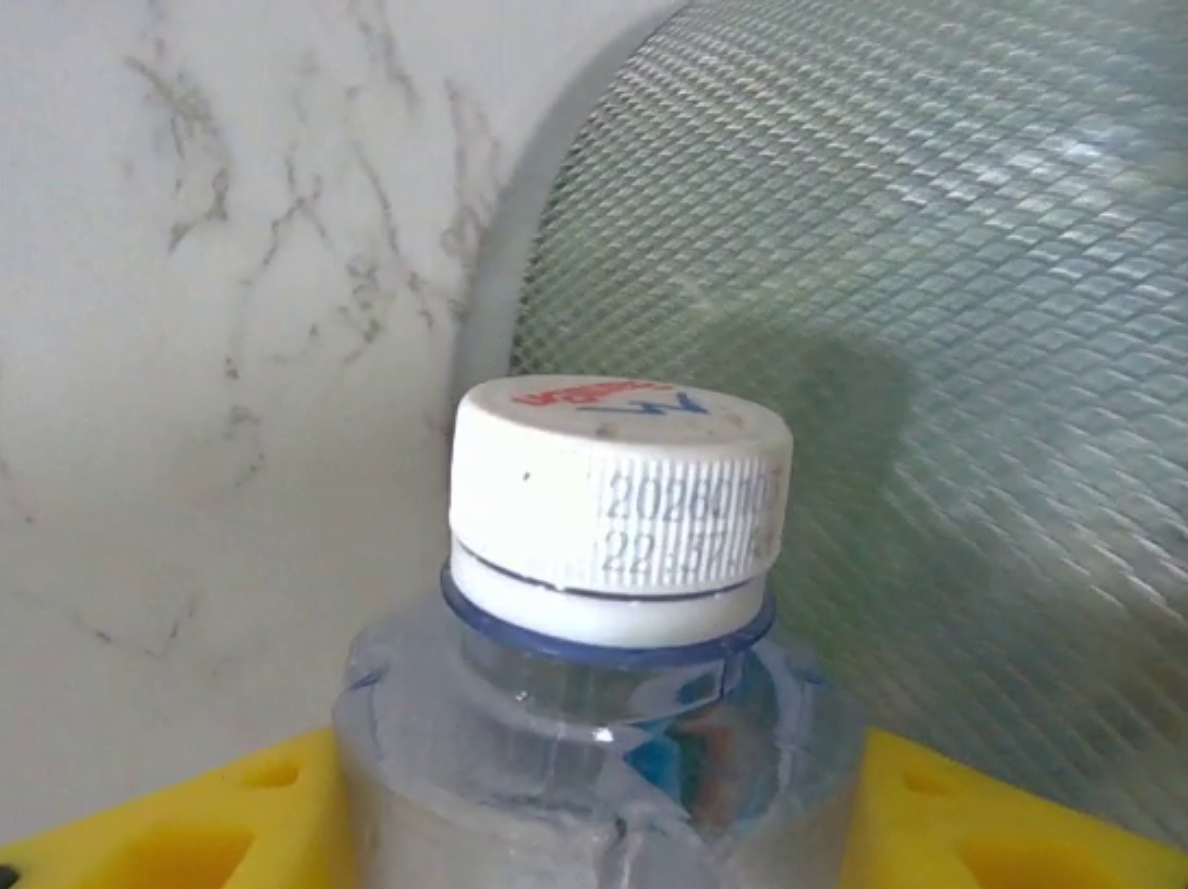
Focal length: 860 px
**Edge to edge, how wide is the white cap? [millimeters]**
31 millimetres

